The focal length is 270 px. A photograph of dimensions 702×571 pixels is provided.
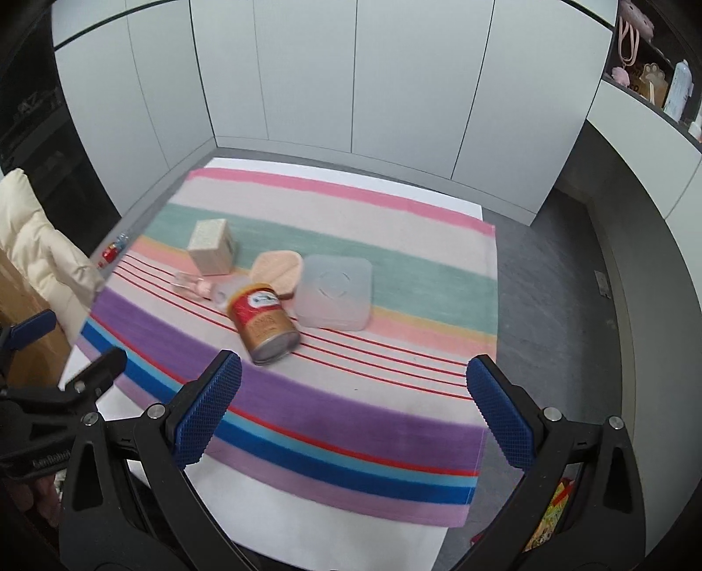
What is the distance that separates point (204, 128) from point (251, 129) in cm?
32.8

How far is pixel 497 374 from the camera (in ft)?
0.282

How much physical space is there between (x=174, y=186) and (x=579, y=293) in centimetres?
205.7

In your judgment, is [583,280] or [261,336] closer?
[261,336]

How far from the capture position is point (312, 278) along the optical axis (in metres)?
0.294

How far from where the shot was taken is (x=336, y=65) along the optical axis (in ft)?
2.736

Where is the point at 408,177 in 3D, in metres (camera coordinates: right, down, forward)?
(0.258, -0.458, 1.164)

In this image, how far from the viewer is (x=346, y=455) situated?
0.213 metres

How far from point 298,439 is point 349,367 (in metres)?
0.090

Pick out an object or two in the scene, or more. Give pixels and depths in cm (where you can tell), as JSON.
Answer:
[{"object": "cream armchair", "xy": [39, 255]}, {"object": "clear square lid", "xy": [334, 292]}, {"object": "striped cloth", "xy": [359, 409], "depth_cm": 24.0}, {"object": "beige cube box", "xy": [211, 253], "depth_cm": 28.8}, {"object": "cardboard box", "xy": [19, 316]}, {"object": "pink cap", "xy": [193, 284], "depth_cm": 29.5}]

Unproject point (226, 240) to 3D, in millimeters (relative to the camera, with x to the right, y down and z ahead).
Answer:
(-156, -45, 309)

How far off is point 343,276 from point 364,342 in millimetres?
75

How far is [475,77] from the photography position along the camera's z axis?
2.244 ft

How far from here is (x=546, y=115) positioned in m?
0.658

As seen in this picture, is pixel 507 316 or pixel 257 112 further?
pixel 257 112

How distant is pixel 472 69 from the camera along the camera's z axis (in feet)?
2.184

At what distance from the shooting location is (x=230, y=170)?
458mm

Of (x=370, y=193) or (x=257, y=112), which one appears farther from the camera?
(x=257, y=112)
